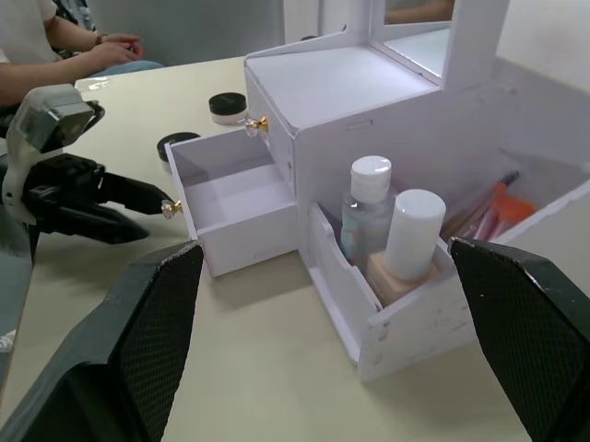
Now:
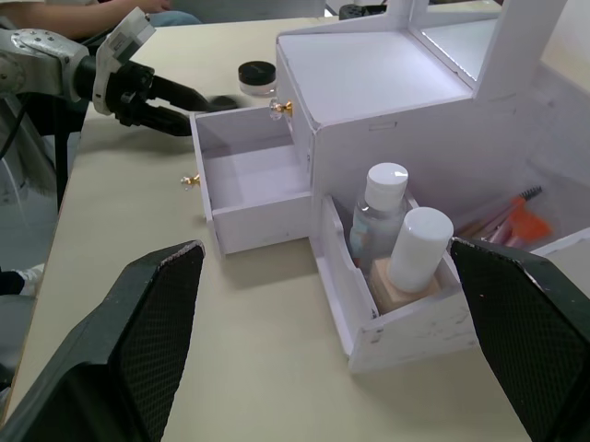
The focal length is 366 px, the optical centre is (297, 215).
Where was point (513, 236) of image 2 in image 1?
[500, 220]
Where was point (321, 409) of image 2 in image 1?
[335, 422]
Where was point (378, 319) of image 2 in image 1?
[383, 312]
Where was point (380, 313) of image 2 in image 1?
[383, 306]
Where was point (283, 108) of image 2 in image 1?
[258, 124]
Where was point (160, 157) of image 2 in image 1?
hidden
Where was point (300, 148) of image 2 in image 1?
[281, 162]
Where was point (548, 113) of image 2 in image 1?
[512, 101]
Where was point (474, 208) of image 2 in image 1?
[457, 201]
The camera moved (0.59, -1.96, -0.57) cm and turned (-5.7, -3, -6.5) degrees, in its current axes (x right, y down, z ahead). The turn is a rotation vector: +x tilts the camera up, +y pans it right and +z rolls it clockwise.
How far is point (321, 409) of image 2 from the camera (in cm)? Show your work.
Same point in image 1: (335, 422)
Lens distortion: small
Without the rotation = (335, 422) rotated by (5.7, 3, 6.5) degrees = (331, 381)
Parallax in y = 381 − 409 = -28 px
Pixels from centre = 381 − 215 = 166 px
Depth = (focal length × move down − pixels from centre × move ahead) / parallax = (366 × (-1.96) − 166 × (-0.57)) / (-28) = (-717.36 − (-94.62)) / (-28) = -622.74 / (-28) = 22.2 cm
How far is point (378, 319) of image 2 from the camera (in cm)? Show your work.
Same point in image 1: (383, 312)
Lens distortion: small
Without the rotation = (383, 312) rotated by (5.7, 3, 6.5) degrees = (392, 285)
Parallax in y = 285 − 319 = -34 px
Pixels from centre = 285 − 215 = 70 px
Depth = (focal length × move down − pixels from centre × move ahead) / parallax = (366 × (-1.96) − 70 × (-0.57)) / (-34) = (-717.36 − (-39.9)) / (-34) = -677.46 / (-34) = 19.9 cm
